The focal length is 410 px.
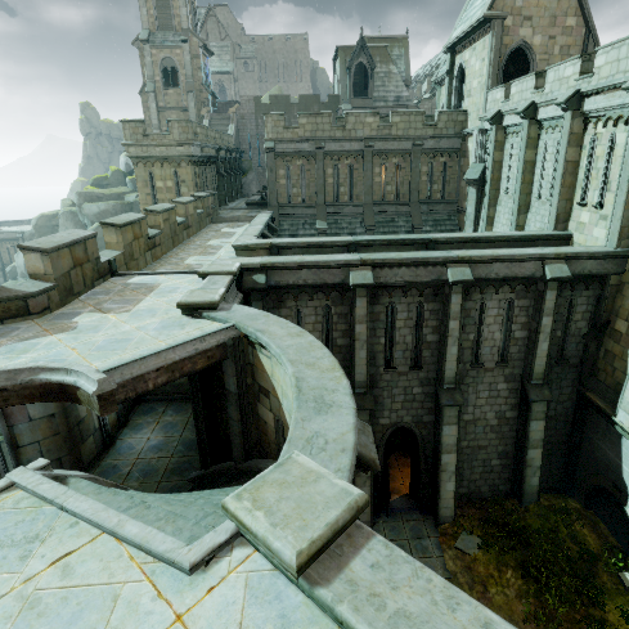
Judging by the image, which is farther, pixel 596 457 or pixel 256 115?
pixel 256 115

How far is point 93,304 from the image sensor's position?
10355 millimetres

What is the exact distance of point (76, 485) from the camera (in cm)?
477

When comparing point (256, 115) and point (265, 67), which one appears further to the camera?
point (265, 67)

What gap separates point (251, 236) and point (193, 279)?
5.94 metres

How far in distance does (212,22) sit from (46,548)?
3353 inches

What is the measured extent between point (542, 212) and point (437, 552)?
14932 millimetres

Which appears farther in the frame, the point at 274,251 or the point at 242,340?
the point at 274,251

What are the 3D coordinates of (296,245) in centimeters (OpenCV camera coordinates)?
(-68, -276, 1618)

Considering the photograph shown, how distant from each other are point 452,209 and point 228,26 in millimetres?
72006

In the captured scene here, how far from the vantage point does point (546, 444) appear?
16.0 metres

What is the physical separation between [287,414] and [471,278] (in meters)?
8.14

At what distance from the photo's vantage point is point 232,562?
3610mm

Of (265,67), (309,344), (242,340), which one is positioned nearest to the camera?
(309,344)

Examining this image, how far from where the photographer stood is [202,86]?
4506 centimetres

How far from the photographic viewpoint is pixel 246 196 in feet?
148

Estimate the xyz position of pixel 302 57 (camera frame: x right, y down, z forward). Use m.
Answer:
(-2.02, -47.06, 73.74)

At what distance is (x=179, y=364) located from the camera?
7.74 metres

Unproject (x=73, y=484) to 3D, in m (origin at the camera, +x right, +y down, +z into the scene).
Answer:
(-2.69, 1.90, 4.79)

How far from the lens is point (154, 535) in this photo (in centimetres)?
378

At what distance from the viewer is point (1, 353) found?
782 cm

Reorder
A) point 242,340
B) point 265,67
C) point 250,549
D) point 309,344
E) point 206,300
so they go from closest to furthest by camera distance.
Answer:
point 250,549
point 309,344
point 242,340
point 206,300
point 265,67

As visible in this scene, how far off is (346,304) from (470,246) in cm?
625
